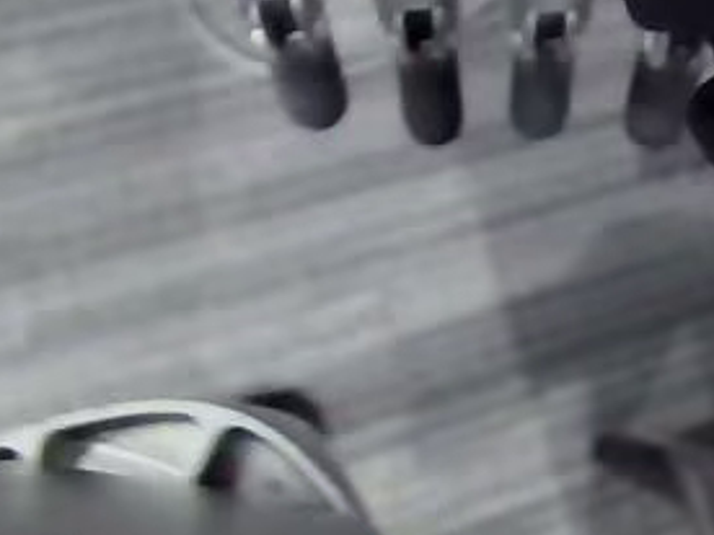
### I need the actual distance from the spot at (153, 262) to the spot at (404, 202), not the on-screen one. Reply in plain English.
I'd say 19.3 cm.

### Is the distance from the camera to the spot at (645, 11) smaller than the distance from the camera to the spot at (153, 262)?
yes

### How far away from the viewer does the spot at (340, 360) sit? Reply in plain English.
Roughly 58.9 cm from the viewpoint.

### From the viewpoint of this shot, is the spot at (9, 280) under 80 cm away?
yes

